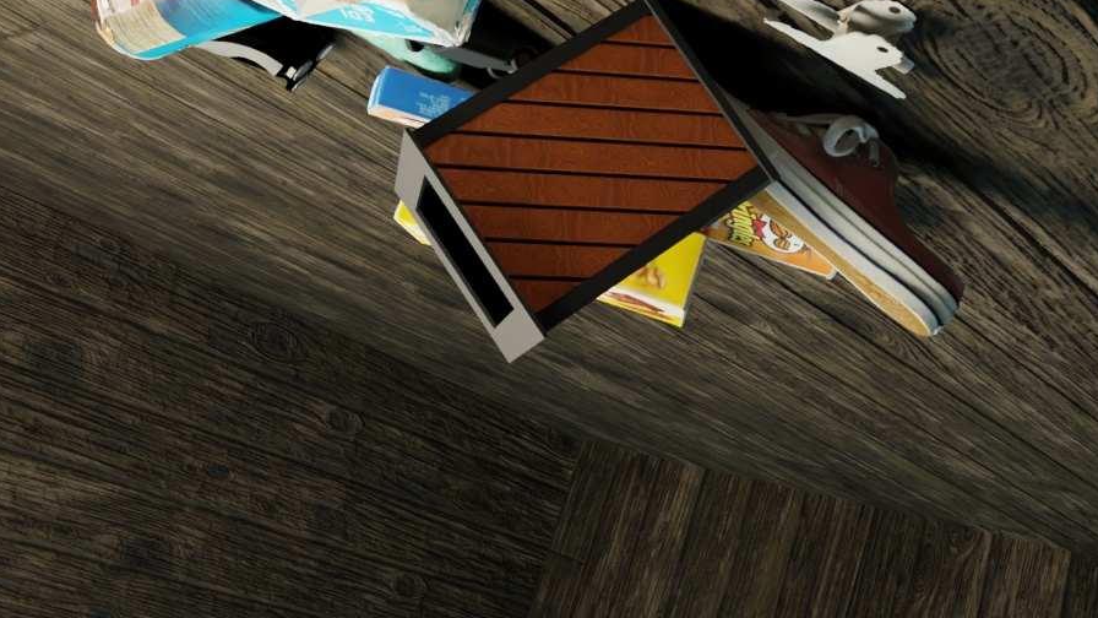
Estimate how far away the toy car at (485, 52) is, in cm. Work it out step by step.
Edges: (410, 42), (548, 46)
Real span ≈ 9.7 cm
Span in pixels = √((548 − 410)² + (46 − 42)²) = 138 px
Focal length ≈ 1120 px
Depth = focal length × real span / span in pixels = 1120 × 9.7 / 138 = 78.7 cm
